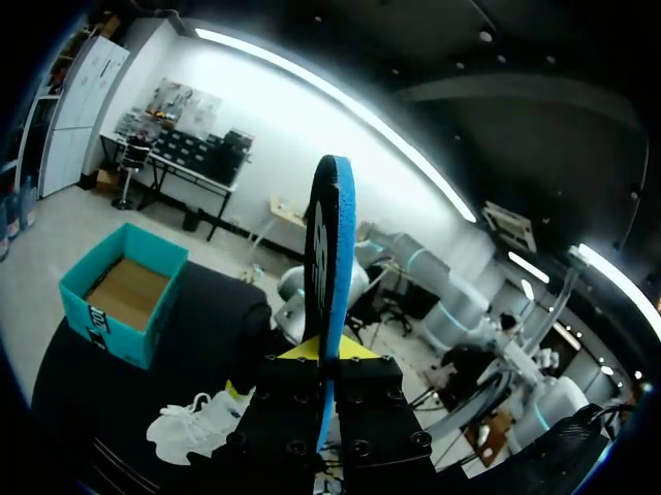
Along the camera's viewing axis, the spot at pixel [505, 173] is 263 cm out.
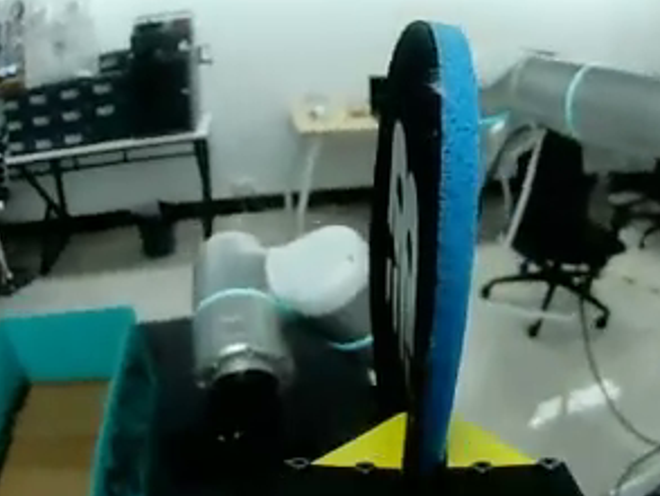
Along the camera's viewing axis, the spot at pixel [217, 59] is 283 cm out.
